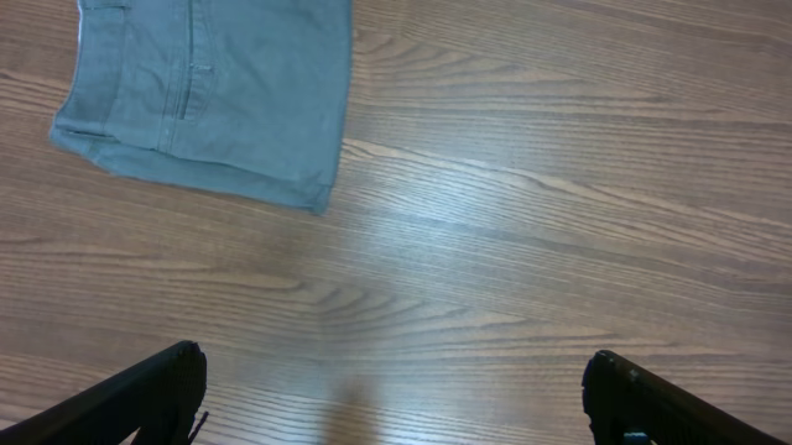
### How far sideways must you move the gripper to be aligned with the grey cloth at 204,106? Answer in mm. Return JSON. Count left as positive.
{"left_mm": 195}

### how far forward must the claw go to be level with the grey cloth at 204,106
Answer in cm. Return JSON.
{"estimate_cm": 34.3}

